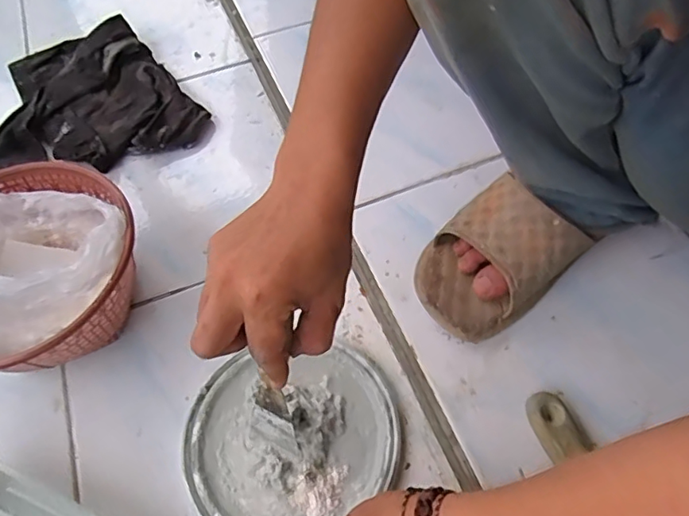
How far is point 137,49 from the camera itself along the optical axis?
68.3cm

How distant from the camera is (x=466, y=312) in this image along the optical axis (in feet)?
1.541

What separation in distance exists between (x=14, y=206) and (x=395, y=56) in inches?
14.63

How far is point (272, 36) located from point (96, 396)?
0.472 meters

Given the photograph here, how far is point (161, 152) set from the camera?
24.78 inches

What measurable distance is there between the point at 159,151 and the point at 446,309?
0.383 meters

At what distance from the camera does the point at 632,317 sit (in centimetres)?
48.5

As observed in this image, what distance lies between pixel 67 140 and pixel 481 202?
1.574 ft

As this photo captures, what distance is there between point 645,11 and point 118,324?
0.471 metres

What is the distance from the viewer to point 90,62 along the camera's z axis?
0.679 m

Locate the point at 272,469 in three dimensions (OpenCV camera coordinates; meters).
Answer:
(-0.056, 0.167, 0.439)

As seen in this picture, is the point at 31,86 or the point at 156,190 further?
the point at 31,86

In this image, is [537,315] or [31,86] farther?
[31,86]

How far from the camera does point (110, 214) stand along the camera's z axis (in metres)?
0.452

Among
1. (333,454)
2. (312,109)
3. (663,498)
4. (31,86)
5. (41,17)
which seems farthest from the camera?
(41,17)

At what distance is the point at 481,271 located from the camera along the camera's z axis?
48.2 centimetres

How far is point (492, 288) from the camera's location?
0.471m

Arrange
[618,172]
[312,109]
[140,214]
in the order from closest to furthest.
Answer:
[312,109] < [618,172] < [140,214]

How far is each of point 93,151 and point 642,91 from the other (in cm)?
55.5

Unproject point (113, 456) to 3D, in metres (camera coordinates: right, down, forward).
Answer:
(-0.194, 0.166, 0.468)

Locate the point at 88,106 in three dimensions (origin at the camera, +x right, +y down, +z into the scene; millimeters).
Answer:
(-315, -187, 658)

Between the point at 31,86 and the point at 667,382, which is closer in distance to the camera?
the point at 667,382

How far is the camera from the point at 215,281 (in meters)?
0.298
